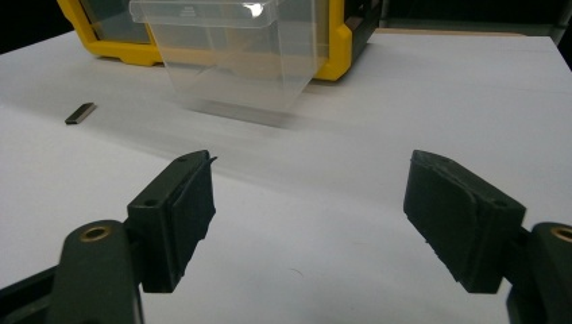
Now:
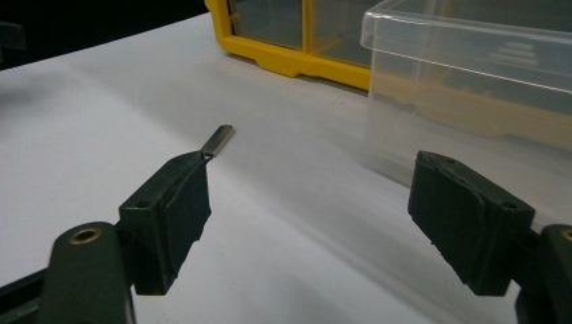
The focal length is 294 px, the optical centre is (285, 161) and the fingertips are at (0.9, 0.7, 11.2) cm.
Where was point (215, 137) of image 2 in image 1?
[78, 111]
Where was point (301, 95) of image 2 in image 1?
[155, 77]
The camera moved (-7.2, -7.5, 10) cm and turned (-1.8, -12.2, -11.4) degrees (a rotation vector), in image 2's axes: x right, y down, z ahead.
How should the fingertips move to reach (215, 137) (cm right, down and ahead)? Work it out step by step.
Match in image 1: (78, 111)
Lens distortion: small
Corrected for the turn = (78, 111) rotated by (1.8, 12.2, 11.4) degrees = (172, 77)
Shift in y = 77 - 137 = -60 px
Pixels from centre = 77 - 161 = -84 px
Depth = (focal length · move down - pixels from centre · move ahead) / shift = (294 · (-7.5) - (-84) · 10) / (-60) = (-2205 - (-840)) / (-60) = -1365 / (-60) = 22.8 cm
Right of the camera = (x - centre x) · depth / focal length = (215 - 285) · 22.8 / 294 = -5.4 cm
Down from the camera = (y - centre y) · depth / focal length = (137 - 161) · 22.8 / 294 = -1.9 cm
Offset = (right, down, depth) - fingertips = (-5.4, -1.9, 22.8) - (0.9, 0.7, 11.2) = (-6.3, -2.6, 11.6) cm
Between the fingers? no
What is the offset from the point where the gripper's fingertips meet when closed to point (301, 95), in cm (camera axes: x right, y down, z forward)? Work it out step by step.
Match in image 1: (155, 77)
Lens distortion: small
Corrected for the turn = (155, 77) rotated by (1.8, 12.2, 11.4) degrees = (242, 55)
Shift in x = 242 - 301 = -59 px
Pixels from centre = 242 - 285 = -43 px
Depth = (focal length · move right - pixels from centre · move ahead) / shift = (294 · (-7.2) - (-43) · 10) / (-59) = (-2116.8 - (-430)) / (-59) = -1686.8 / (-59) = 28.6 cm
Right of the camera = (x - centre x) · depth / focal length = (301 - 285) · 28.6 / 294 = 1.6 cm
Down from the camera = (y - centre y) · depth / focal length = (95 - 161) · 28.6 / 294 = -6.4 cm
Offset = (right, down, depth) - fingertips = (1.6, -6.4, 28.6) - (0.9, 0.7, 11.2) = (0.7, -7.1, 17.4) cm
Between the fingers? no
